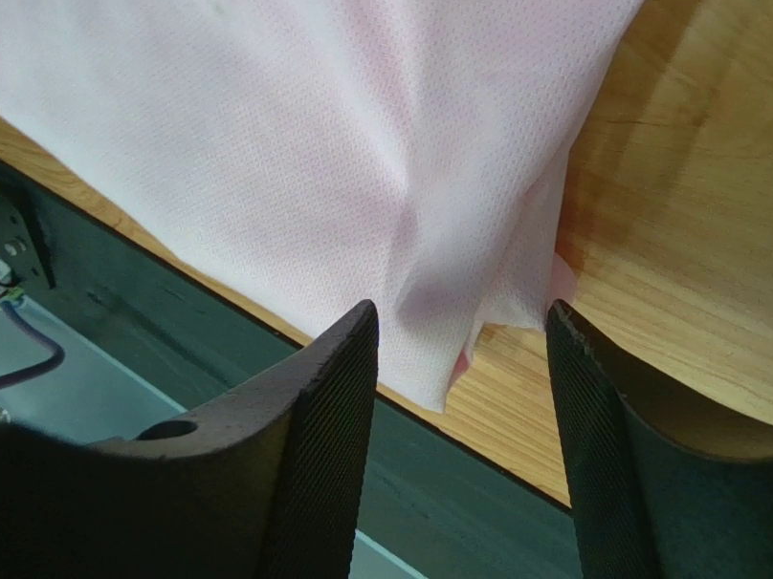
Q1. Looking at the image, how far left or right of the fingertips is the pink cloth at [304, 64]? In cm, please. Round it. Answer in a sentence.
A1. I need to move sideways to line up with the pink cloth at [304, 64], and the move is 5 centimetres left.

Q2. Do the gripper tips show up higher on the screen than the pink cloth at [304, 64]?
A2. No.

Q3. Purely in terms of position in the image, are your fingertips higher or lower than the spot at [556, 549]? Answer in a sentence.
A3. In the image, the fingertips appear higher than the spot at [556, 549].

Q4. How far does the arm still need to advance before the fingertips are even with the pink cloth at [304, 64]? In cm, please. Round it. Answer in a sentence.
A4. Along the gripper's pointing direction, the pink cloth at [304, 64] lies ahead of the fingertips by 6 centimetres.

